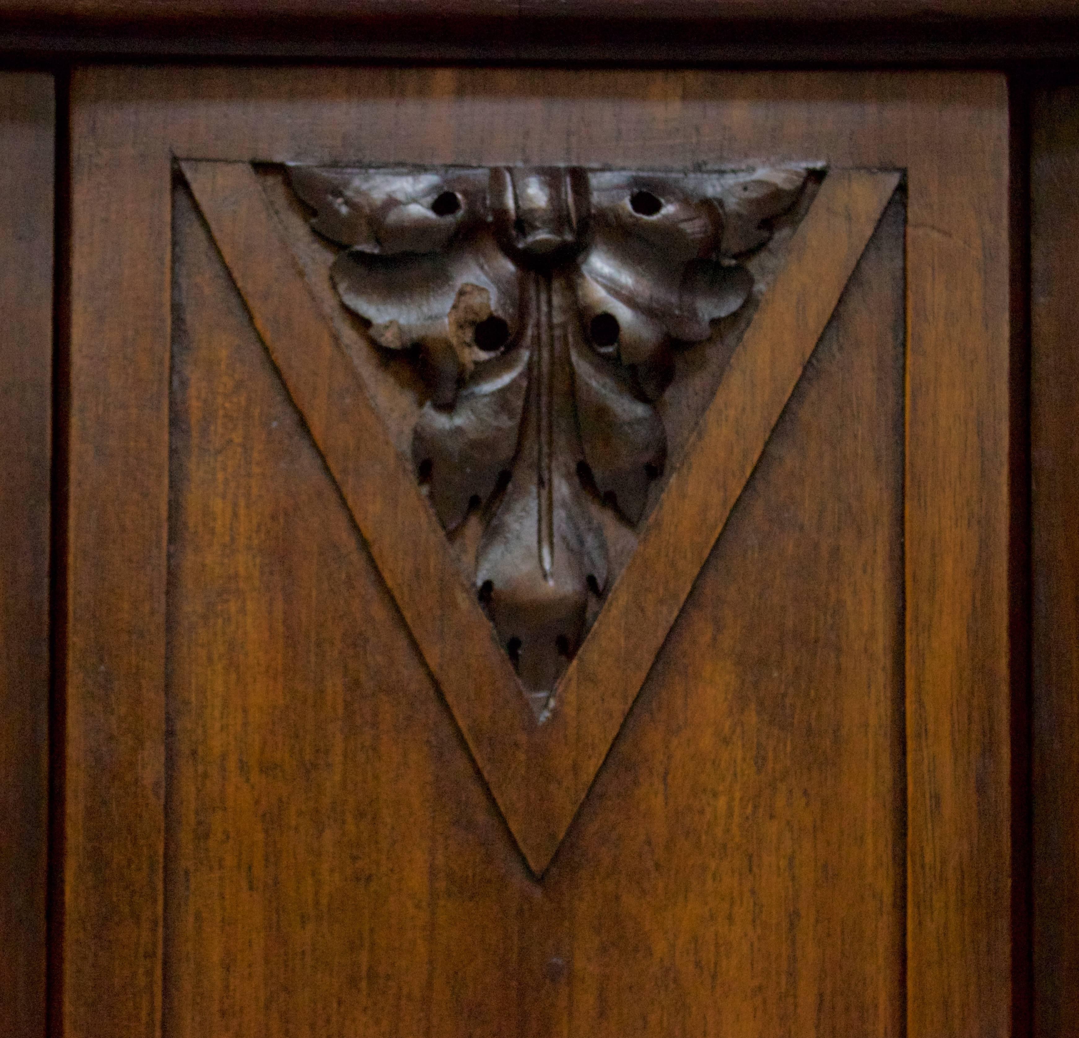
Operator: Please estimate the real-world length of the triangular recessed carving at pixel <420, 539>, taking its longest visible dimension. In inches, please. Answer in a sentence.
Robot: I'd say 9.3 in.
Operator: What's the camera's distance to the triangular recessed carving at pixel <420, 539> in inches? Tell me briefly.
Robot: Around 19.7 in.
